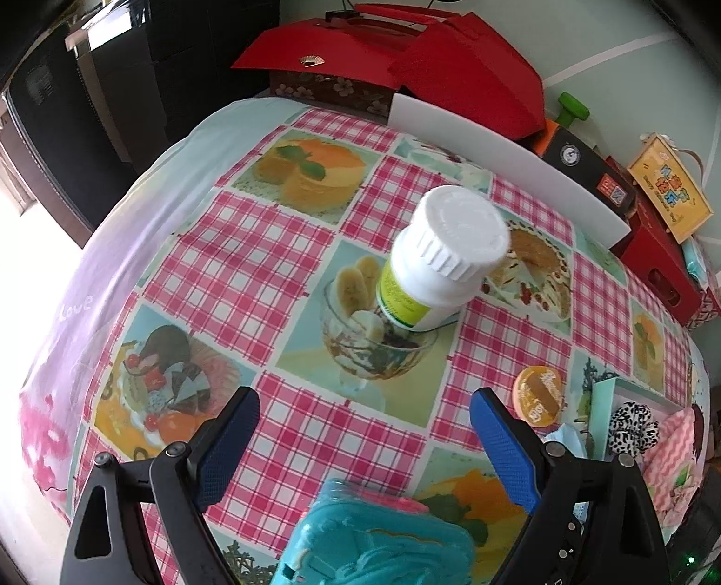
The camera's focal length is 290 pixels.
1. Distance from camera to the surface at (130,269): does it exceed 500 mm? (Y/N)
N
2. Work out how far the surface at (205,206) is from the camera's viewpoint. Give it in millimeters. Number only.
231
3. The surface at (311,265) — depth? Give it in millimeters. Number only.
223
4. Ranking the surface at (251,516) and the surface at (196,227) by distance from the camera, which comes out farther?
surface at (196,227)
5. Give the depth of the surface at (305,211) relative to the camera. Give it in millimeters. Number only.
242
